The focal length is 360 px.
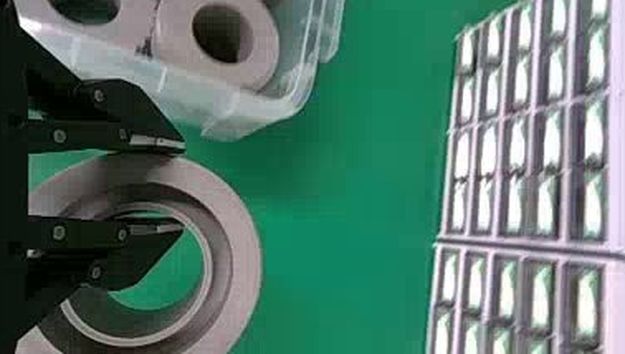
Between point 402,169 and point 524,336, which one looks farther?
point 402,169

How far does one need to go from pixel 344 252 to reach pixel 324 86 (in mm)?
211

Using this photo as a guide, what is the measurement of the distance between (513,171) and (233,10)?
365 mm

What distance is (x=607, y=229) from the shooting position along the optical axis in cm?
32.9

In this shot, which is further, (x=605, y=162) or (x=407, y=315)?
(x=407, y=315)

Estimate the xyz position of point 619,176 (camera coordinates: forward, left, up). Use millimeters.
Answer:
(339, -305, 1)

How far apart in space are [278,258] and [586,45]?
1.386 ft

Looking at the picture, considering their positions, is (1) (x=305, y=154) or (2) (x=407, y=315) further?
(2) (x=407, y=315)

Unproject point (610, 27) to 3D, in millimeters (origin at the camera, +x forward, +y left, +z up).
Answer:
(368, -318, 160)

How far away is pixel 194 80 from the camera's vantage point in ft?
0.783

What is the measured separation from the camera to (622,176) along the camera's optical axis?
343 mm

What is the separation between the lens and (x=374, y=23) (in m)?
0.503

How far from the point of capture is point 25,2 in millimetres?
260

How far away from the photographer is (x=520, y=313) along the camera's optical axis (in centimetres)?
37.7

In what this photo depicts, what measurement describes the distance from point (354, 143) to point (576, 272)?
281 millimetres

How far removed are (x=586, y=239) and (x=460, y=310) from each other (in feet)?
0.569

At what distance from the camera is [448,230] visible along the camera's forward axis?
19.84 inches

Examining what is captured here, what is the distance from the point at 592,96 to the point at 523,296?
0.752 ft

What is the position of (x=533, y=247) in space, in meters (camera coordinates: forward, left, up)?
(0.390, -0.250, -0.080)

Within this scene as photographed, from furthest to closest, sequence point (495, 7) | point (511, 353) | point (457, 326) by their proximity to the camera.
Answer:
point (495, 7) > point (457, 326) > point (511, 353)

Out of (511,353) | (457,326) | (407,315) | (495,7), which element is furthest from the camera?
(495,7)

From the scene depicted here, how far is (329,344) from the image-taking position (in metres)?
0.426

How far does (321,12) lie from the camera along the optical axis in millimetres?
295
